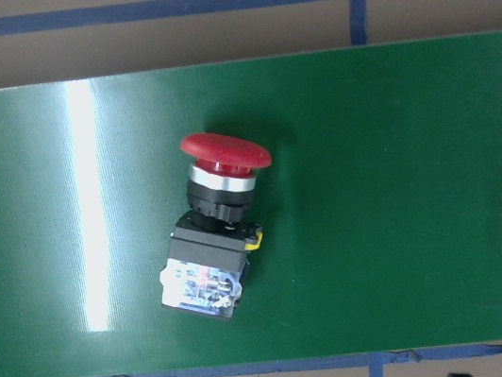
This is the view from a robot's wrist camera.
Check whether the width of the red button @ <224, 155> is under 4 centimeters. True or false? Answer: true
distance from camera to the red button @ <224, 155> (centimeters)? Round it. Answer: approx. 18 centimeters
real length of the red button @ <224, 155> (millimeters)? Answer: approx. 38 millimeters
